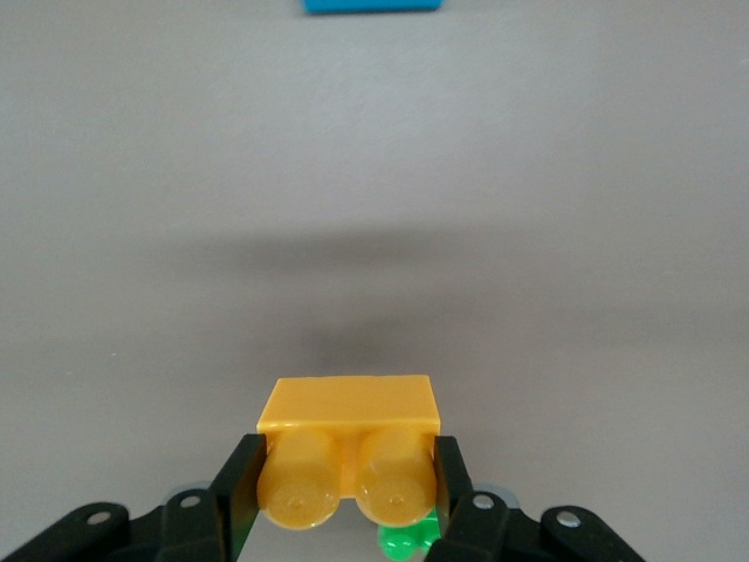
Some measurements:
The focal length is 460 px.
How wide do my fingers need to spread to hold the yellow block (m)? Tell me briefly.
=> Around 0.053 m across.
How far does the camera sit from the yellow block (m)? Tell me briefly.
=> Close to 0.153 m.
